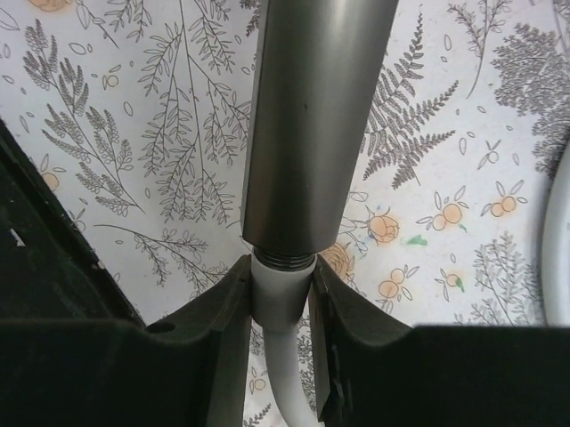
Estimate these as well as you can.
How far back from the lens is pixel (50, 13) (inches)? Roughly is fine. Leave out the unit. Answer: 7
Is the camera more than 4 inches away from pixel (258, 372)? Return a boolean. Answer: true
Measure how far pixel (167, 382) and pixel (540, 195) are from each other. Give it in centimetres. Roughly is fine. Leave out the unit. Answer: 25
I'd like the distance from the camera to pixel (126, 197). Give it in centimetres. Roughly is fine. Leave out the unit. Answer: 20
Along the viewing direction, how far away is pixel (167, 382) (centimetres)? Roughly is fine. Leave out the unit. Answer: 5
